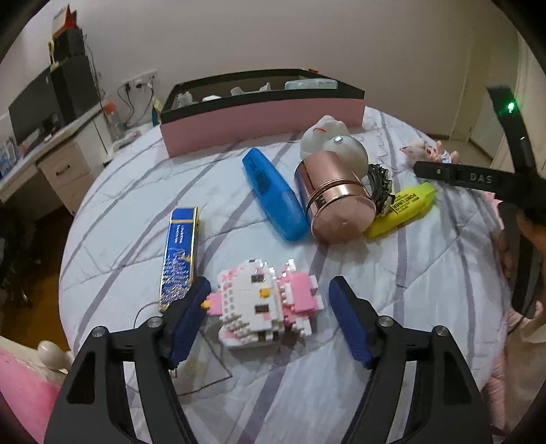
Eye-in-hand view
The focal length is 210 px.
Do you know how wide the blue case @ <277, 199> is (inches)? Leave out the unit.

1.0

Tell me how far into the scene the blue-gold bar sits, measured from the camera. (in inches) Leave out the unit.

4.3

